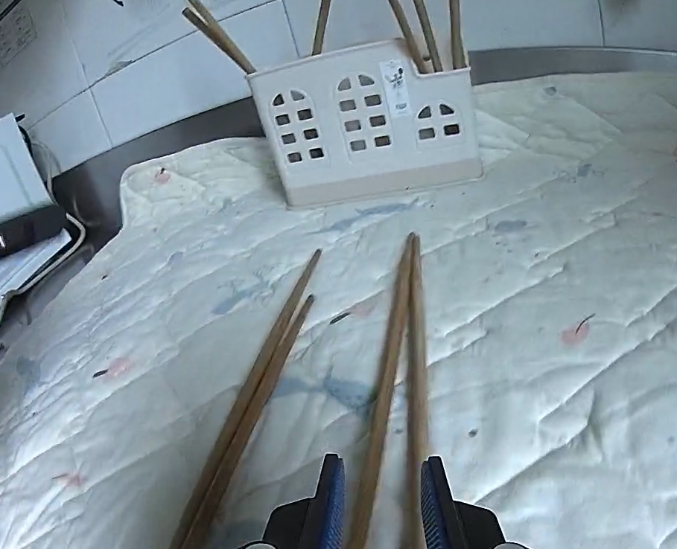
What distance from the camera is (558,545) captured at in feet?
0.395

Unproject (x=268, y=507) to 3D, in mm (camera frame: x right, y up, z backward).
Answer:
(-31, -95, -170)

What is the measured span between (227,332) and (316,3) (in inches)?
14.97

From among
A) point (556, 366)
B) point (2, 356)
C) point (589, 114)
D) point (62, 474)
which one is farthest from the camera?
point (2, 356)

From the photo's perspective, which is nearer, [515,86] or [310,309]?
[310,309]

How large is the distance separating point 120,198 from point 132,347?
0.391 m

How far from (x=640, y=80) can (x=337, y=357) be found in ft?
1.312

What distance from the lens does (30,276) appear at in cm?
58.4

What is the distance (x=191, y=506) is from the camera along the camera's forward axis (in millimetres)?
180

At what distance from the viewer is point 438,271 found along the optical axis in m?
0.287

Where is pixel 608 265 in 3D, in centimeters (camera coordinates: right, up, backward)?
(16.3, 1.1, -24.5)

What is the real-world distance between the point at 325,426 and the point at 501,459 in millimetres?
82

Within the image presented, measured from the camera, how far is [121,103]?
587 mm

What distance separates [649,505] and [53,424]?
1.132ft

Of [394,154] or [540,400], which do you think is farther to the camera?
[394,154]

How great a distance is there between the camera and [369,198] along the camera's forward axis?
0.422m

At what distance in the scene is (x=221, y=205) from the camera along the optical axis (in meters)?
0.541

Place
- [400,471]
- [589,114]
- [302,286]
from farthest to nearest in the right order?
[589,114]
[302,286]
[400,471]

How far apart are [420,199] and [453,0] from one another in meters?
0.177

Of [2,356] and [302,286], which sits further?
[2,356]

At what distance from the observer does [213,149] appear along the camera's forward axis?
548mm

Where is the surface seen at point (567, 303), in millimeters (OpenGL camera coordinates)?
(123, -13, -227)

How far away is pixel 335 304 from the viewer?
11.27 inches
